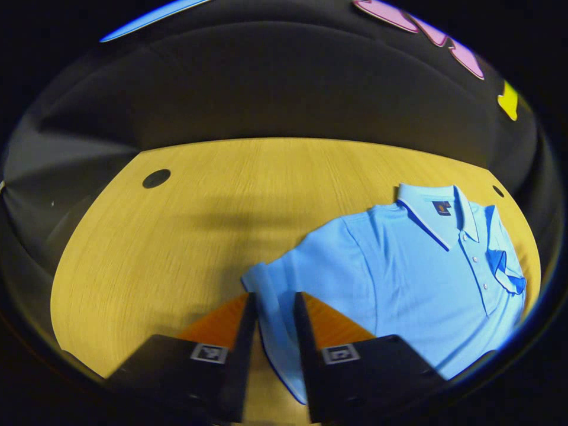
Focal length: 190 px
<question>i need the depth for the surface at (419, 239)
Report lengths in centimeters. Roughly is fine. Answer in JSON.</question>
<answer>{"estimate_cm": 18}</answer>
<question>Estimate, in the real 3D scene, the distance from the surface at (221, 290) to the surface at (375, 94). Report lengths in centimeters. Roughly is fine. Answer in JSON.</question>
<answer>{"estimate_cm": 37}</answer>
<question>Need depth of the surface at (258, 263) from the camera. Report lengths in centimeters. Roughly is fine. Answer in JSON.</question>
<answer>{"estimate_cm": 16}</answer>
